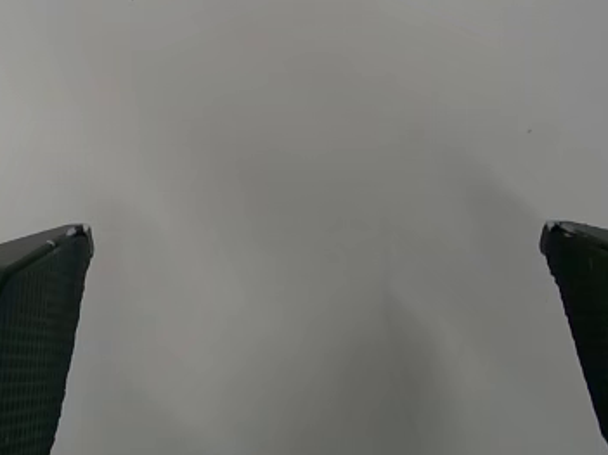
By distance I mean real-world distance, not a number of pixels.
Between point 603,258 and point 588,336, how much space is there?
0.012 metres

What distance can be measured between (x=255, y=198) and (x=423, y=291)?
1.44 inches

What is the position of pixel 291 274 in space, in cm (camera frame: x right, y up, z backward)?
(-0.3, -0.9, -12.9)

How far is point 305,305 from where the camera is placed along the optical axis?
12.8 centimetres

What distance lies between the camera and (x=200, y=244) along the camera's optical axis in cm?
12.8

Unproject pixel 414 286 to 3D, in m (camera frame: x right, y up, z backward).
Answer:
(0.021, -0.011, -0.130)

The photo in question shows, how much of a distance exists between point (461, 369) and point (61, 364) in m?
0.070

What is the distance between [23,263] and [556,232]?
0.074 meters

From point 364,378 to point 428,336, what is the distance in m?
0.014

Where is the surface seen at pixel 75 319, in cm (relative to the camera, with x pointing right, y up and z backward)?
(-3.2, -1.3, -9.4)

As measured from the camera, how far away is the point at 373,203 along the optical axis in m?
0.134

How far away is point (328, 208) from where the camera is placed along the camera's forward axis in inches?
5.25

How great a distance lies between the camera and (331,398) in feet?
0.402

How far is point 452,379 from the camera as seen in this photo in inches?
4.87

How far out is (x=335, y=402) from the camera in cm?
12.3

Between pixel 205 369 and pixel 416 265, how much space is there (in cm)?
4.4

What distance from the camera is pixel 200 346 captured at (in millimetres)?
122

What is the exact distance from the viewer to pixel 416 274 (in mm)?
130
